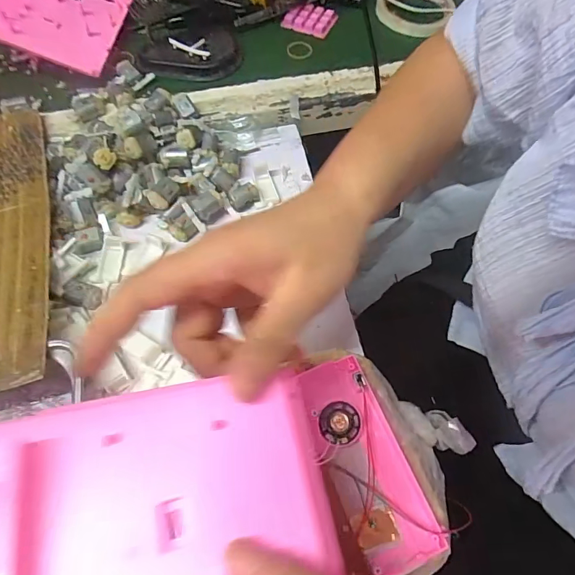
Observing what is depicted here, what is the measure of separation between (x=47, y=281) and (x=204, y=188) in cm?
15.5

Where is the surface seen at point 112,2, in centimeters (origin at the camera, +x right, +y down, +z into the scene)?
(-20.9, -34.4, 53.4)

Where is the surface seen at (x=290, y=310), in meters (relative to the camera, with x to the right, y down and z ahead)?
(0.002, 0.011, 0.200)

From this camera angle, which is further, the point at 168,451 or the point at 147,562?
the point at 168,451

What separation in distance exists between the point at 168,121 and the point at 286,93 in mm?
127

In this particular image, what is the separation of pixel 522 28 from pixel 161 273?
0.25 meters

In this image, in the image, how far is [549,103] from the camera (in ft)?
0.75

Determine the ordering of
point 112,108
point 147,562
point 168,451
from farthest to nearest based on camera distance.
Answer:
point 112,108
point 168,451
point 147,562

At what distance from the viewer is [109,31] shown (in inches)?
20.02

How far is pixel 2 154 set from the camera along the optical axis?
415 millimetres

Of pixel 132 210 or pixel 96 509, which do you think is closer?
pixel 96 509

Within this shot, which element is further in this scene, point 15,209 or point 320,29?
point 320,29

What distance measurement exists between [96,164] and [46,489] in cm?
29.9

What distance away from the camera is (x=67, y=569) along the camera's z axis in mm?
164

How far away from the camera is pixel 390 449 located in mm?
283

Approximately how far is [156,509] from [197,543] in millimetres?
22

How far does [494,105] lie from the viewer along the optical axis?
0.27m

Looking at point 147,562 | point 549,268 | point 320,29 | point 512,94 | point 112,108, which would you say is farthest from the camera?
point 320,29

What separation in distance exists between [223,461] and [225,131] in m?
0.36

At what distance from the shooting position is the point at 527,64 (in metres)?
0.25

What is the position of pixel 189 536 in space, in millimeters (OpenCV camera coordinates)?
(-39, 100, 175)

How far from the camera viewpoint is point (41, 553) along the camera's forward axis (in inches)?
6.55

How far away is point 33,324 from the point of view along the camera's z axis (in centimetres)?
32.7
